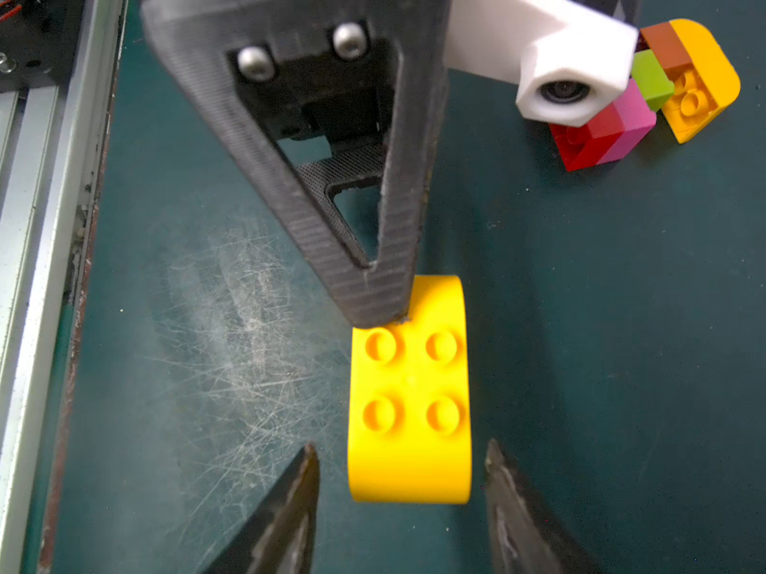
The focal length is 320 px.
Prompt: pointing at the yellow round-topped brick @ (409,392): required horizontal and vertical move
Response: The end effector points straight at the yellow round-topped brick @ (409,392) after shifting 4 millimetres to the right and 21 millimetres up.

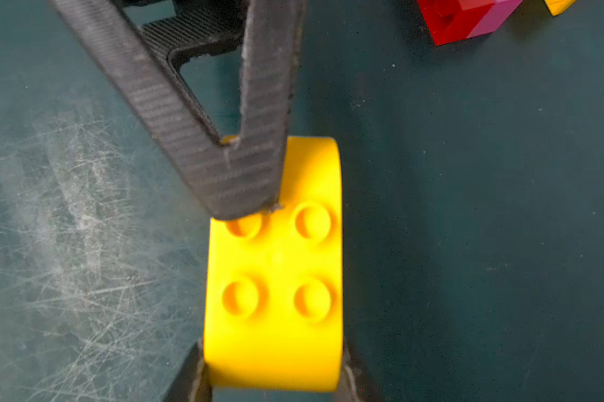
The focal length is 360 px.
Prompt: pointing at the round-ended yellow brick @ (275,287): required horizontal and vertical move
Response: The end effector points straight at the round-ended yellow brick @ (275,287) after shifting 3 millimetres to the right and 22 millimetres up.

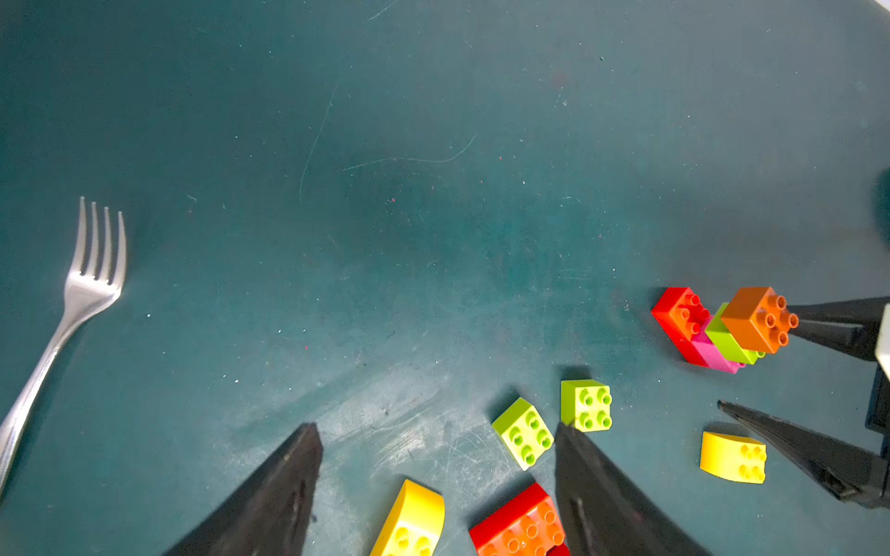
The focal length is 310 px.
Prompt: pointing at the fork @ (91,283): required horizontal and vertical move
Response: The end effector points straight at the fork @ (91,283) after shifting 202 millimetres to the left and 1 millimetre up.

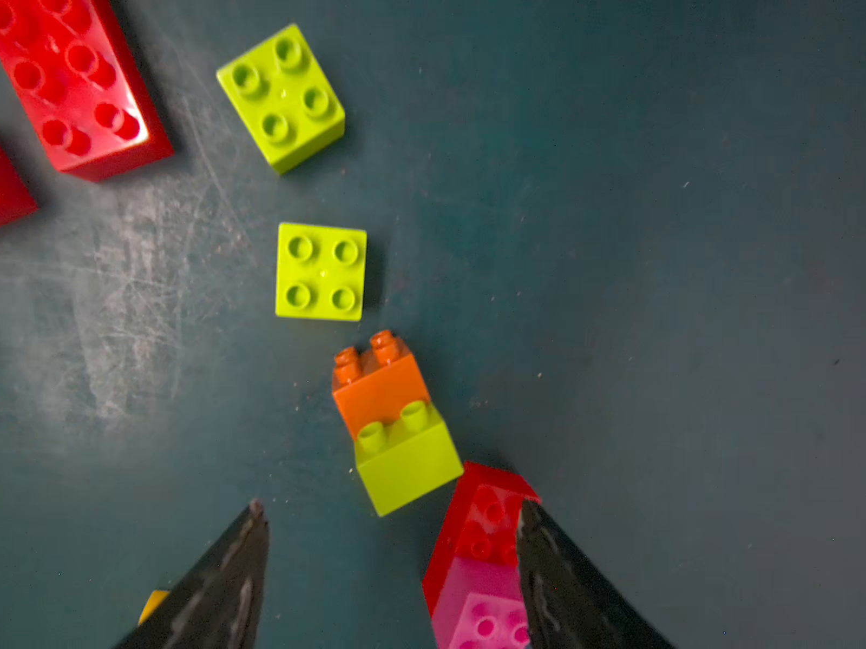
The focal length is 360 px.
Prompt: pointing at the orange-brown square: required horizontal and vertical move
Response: The end effector points straight at the orange-brown square after shifting 1 millimetre to the left and 9 millimetres up.

